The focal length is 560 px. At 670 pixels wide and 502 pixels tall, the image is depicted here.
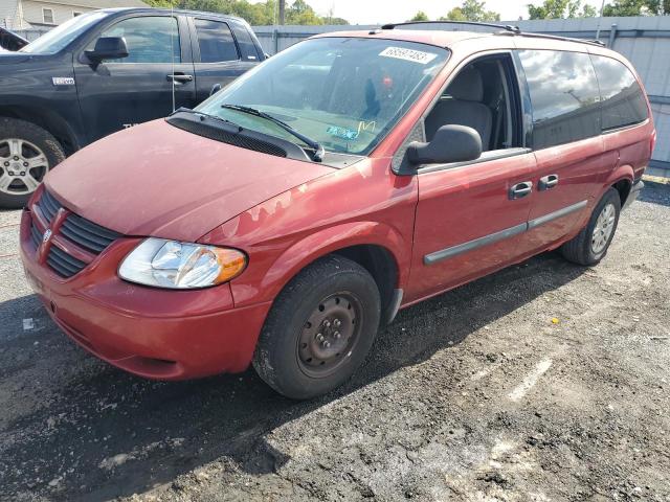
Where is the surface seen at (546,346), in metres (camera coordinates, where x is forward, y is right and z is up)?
(3.60, 1.35, -0.61)

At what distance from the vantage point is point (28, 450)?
238cm

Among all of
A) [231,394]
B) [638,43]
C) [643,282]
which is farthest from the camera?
[638,43]

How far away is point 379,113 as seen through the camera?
3.00m

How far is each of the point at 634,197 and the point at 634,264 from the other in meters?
0.63

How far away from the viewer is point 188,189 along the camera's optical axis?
250 centimetres

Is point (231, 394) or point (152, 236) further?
point (231, 394)

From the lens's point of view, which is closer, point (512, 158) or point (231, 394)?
point (231, 394)

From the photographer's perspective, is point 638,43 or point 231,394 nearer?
point 231,394

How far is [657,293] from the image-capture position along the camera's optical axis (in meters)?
4.61

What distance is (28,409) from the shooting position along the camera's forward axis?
263cm

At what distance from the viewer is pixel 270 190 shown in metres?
2.45

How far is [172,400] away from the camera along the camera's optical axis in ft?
9.07

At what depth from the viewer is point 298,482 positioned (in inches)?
91.0

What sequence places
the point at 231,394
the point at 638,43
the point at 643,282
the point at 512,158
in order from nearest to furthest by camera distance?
the point at 231,394 < the point at 512,158 < the point at 643,282 < the point at 638,43

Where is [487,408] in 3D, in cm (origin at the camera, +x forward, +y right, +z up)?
(290, 78, -81)

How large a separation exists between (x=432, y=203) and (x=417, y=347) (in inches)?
37.8

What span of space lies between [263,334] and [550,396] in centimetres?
163

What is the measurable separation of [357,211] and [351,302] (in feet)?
1.57

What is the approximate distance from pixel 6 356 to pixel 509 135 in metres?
3.23

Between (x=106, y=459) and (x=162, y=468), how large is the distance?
0.24 m

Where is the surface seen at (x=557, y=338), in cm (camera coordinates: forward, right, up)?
(372, 147, -58)

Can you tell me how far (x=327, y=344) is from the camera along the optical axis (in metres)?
2.77
